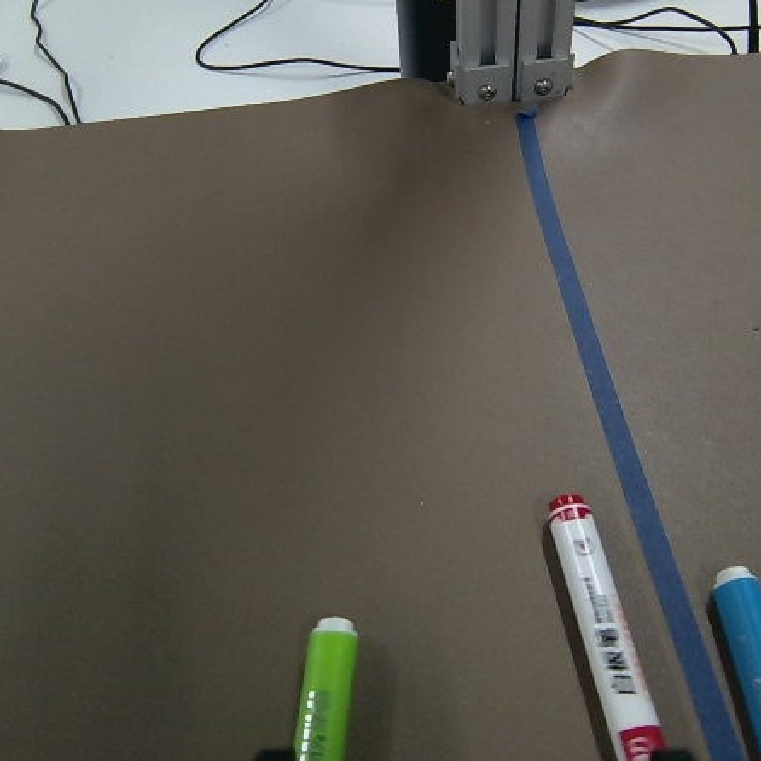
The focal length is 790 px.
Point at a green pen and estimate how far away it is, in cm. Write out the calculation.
Pixel: (331, 642)
Opposite edges: (302, 686), (351, 692)
Apparent size = sqrt((351 - 302)**2 + (692 - 686)**2) = 49 px
True size ~ 1.6 cm
Distance from the camera = focal length * true size / apparent size = 790 * 1.6 / 49 = 25.8 cm
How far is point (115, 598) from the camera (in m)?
0.286
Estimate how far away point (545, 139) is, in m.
0.442
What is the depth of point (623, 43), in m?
0.696
